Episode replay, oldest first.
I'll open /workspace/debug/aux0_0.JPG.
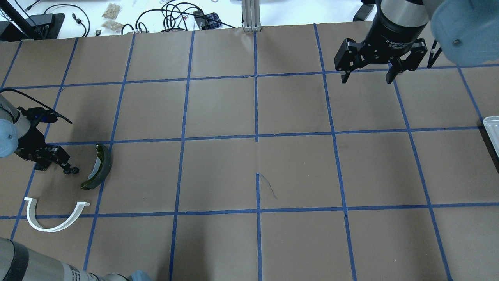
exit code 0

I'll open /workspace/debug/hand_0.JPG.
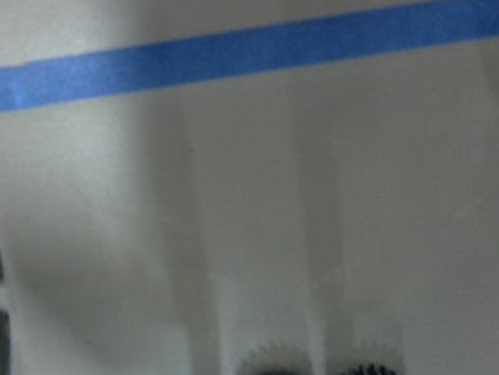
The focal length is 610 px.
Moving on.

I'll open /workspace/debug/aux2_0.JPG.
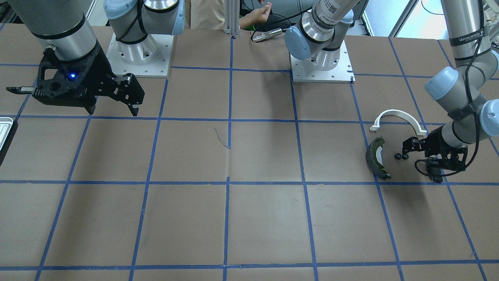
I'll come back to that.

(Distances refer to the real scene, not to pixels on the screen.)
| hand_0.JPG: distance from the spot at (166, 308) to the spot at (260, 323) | 0.026 m |
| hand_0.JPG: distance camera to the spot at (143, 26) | 0.139 m |
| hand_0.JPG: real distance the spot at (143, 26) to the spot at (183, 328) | 0.077 m |
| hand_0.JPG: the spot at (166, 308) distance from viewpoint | 0.158 m |
